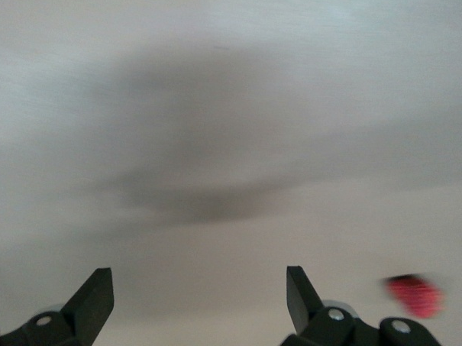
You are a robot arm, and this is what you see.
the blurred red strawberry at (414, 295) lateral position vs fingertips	right 17.6 centimeters
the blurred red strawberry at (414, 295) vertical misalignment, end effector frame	down 6.1 centimeters
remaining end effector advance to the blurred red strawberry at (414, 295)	7.5 centimeters
